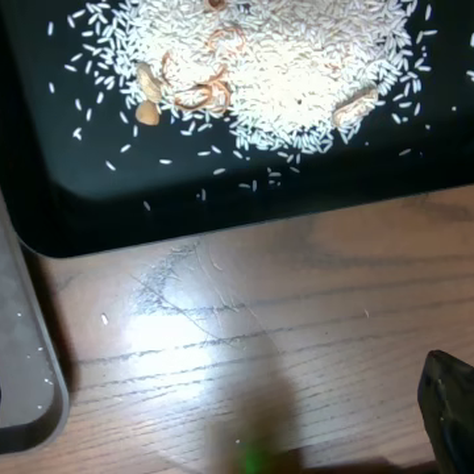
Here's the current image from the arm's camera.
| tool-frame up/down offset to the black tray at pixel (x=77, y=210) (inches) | down 1 |
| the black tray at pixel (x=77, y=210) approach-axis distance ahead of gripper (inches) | 7 |
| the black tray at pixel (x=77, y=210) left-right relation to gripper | left |
